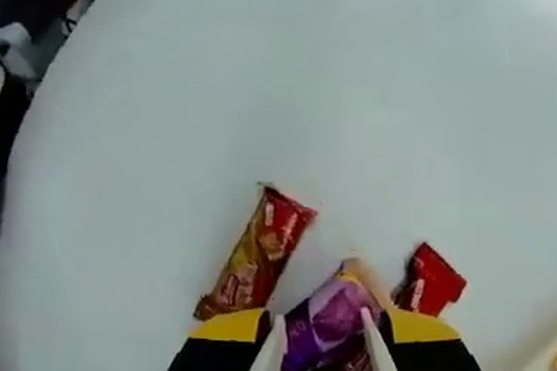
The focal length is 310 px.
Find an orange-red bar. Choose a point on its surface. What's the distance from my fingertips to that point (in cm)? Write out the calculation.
Where the fingertips would meet: pixel (350, 293), depth ~ 12.8 cm
Orange-red bar: pixel (254, 254), depth ~ 14.9 cm
Ahead = object depth - fingertip depth = 14.9 - 12.8 = 2.1 cm
Right of the fingertips ~ -4.7 cm
Down from the fingertips ~ -1.1 cm
Total distance = sqrt(ahead**2 + right**2 + down**2) = sqrt(2.1**2 + (-4.7)**2 + (-1.1)**2) = 5.3 cm
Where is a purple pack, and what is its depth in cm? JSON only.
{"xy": [327, 326], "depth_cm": 13.1}
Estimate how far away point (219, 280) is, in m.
0.147
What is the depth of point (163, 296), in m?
0.149
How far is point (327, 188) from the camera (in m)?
0.177
